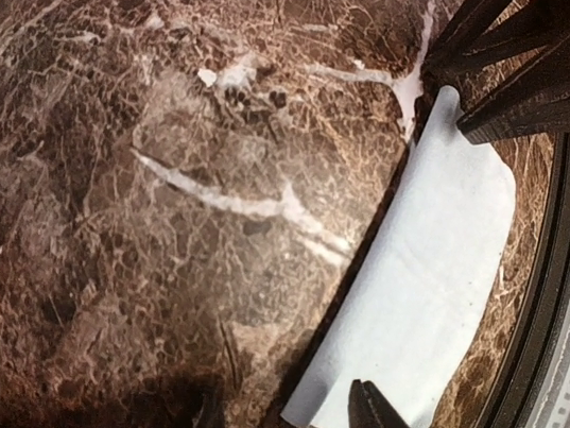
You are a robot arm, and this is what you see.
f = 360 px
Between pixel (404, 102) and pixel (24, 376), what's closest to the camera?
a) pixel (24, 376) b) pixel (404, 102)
a)
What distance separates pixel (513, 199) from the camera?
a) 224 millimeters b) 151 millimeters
b)
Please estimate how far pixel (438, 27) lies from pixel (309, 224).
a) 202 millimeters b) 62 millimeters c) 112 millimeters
c)
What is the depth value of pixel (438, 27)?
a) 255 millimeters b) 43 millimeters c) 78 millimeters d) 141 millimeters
d)
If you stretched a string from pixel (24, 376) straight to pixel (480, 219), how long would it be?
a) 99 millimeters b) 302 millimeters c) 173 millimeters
c)
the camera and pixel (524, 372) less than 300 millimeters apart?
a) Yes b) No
a)
